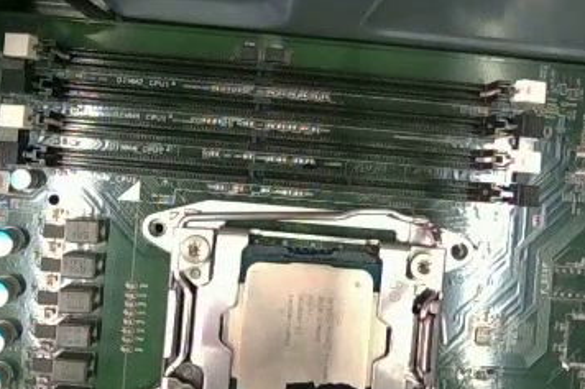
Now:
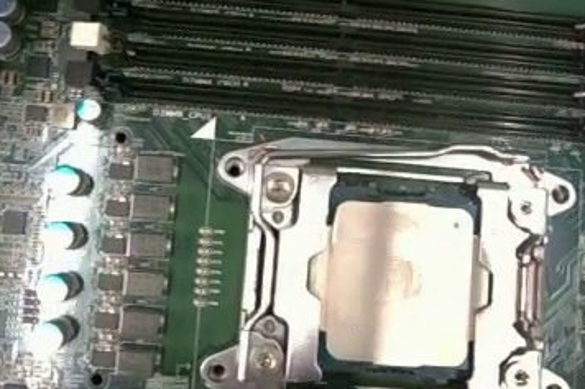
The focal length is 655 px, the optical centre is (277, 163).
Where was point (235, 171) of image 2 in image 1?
[158, 230]
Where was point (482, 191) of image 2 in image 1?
[383, 251]
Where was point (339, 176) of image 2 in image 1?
[251, 237]
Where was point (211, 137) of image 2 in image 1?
[136, 198]
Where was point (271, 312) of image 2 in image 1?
[189, 360]
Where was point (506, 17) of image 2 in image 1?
[415, 84]
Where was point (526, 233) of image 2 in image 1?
[423, 289]
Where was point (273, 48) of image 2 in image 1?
[193, 116]
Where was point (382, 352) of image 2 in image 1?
out of view
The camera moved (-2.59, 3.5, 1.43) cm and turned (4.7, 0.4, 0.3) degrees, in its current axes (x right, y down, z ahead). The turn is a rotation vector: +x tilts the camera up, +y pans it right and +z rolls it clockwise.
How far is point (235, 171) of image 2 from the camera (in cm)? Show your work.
In image 1: (158, 230)
Lens distortion: small
Without the rotation = (158, 230) rotated by (-4.7, -0.4, -0.3) degrees = (152, 286)
Disparity in y = 286 − 171 = 115 px
Pixels from centre = 286 − 163 = 123 px
Depth = (focal length × move down − pixels from centre × move ahead) / disparity = (655 × 3.5 − 123 × 1.43) / 115 = (2292.5 − 175.89) / 115 = 2116.61 / 115 = 18.4 cm
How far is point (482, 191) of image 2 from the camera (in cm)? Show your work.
In image 1: (383, 251)
Lens distortion: small
Without the rotation = (383, 251) rotated by (-4.7, -0.4, -0.3) degrees = (380, 306)
Disparity in y = 306 − 191 = 115 px
Pixels from centre = 306 − 163 = 143 px
Depth = (focal length × move down − pixels from centre × move ahead) / disparity = (655 × 3.5 − 143 × 1.43) / 115 = (2292.5 − 204.49) / 115 = 2088.01 / 115 = 18.2 cm
